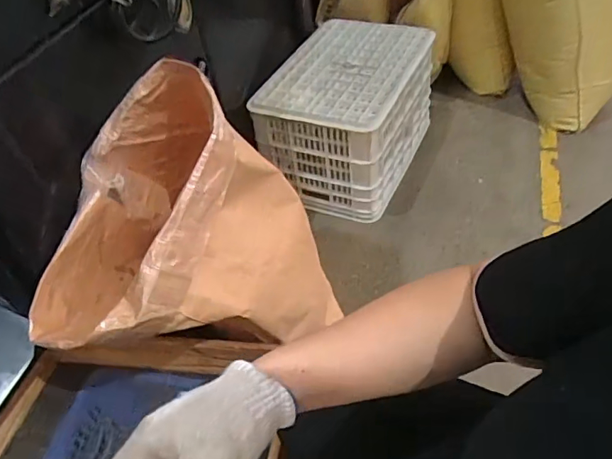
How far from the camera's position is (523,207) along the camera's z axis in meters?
1.27

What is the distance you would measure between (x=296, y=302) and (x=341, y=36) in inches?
35.46

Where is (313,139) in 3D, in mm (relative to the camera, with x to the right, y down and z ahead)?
(22, -220, 1201)

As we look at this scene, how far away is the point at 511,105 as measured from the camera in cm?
155.2

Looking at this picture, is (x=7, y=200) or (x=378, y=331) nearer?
(x=378, y=331)

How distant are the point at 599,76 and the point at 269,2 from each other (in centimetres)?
95.8

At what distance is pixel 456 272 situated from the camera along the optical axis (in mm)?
428

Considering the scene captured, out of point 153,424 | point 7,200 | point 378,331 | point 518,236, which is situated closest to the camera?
point 153,424

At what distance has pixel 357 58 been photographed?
1356mm

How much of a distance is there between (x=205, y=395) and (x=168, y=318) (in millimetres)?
307

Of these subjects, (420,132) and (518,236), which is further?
(420,132)

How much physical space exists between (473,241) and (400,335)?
88.6 centimetres

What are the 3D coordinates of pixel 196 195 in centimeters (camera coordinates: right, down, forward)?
(-13.5, -4.1, 61.3)

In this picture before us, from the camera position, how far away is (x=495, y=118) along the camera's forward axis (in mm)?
1504

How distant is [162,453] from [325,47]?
4.057ft

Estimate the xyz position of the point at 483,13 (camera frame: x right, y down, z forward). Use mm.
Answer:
(537, -647, 1474)

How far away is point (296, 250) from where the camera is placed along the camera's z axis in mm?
787

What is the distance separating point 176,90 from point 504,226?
87.7cm

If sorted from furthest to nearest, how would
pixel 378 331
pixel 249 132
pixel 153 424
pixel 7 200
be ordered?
pixel 249 132 > pixel 7 200 > pixel 378 331 > pixel 153 424

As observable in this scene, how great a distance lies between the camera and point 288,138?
1.23 m

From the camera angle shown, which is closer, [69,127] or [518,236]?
[69,127]

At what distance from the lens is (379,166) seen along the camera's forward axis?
120.4cm

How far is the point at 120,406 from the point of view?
82.0 cm
